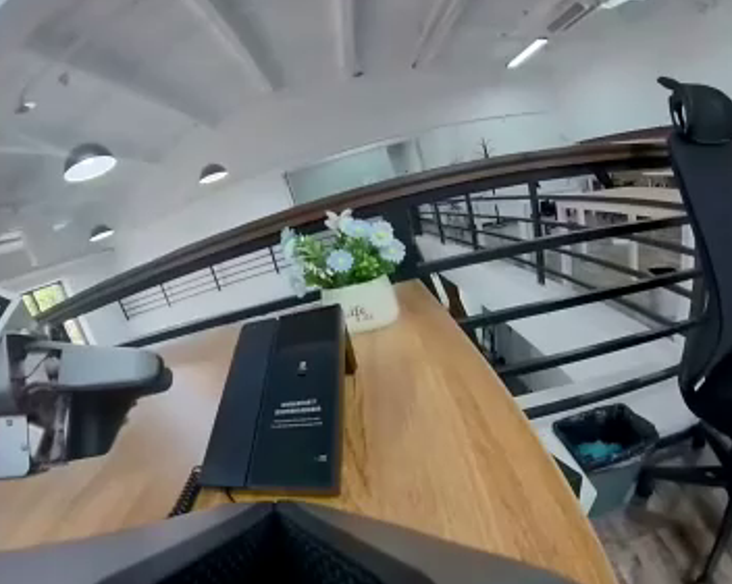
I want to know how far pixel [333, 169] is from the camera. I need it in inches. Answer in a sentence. The range from the camera to pixel [333, 169] is 224.5 inches.
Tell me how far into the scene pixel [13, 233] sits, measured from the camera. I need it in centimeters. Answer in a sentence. The camera is separated from pixel [13, 233] by 303.2 centimeters.
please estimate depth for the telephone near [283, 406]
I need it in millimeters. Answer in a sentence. The telephone near [283, 406] sits 249 millimeters from the camera.
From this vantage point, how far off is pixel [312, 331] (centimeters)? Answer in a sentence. From the viewpoint of this photo, pixel [312, 331] is 31.0 centimeters away.
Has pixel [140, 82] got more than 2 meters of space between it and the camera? yep
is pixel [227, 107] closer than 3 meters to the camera nope
